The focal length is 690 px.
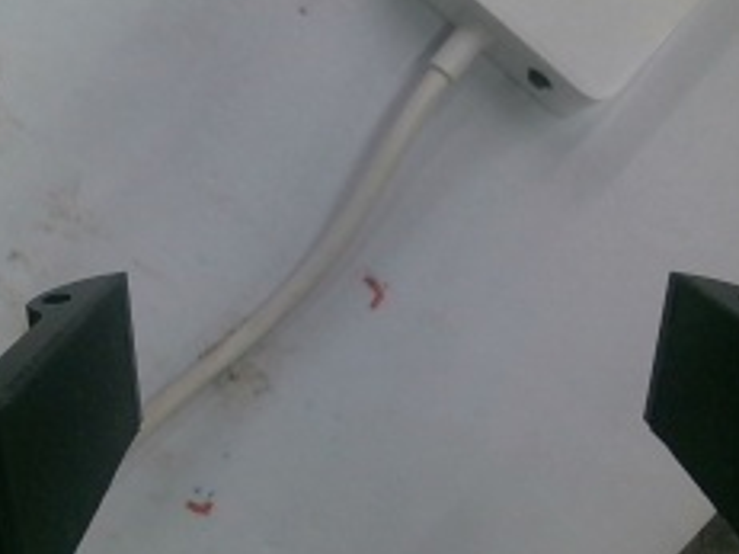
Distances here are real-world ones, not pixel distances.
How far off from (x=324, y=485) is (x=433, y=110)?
0.432 ft

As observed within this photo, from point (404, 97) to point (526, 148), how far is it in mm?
44

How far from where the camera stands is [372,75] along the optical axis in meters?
0.228

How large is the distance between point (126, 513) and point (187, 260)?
0.299 feet

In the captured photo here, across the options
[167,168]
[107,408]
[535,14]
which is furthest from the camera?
[167,168]

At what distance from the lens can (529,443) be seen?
241 millimetres

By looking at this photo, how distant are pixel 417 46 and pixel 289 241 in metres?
0.076

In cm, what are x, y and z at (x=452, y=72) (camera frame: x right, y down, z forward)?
(2.5, -6.2, 21.4)

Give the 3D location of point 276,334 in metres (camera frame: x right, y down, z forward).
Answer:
(-0.032, 0.020, 0.232)

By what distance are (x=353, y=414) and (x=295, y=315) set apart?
39 millimetres

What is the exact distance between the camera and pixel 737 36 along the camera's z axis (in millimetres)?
235

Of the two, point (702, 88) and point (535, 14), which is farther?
point (702, 88)

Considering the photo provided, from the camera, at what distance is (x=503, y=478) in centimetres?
24.1

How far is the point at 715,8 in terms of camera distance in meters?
0.233

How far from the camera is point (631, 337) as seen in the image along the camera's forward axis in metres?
0.241

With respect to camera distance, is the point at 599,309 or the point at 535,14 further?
the point at 599,309

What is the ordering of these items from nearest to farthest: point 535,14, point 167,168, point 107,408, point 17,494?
point 17,494
point 107,408
point 535,14
point 167,168

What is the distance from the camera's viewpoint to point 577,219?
0.776 ft

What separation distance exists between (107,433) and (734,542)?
0.789 ft

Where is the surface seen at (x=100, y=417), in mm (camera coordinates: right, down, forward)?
(-37, 19, 92)

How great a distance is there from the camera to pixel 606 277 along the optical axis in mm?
238

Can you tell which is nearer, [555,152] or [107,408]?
[107,408]

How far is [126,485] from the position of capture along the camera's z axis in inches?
9.15
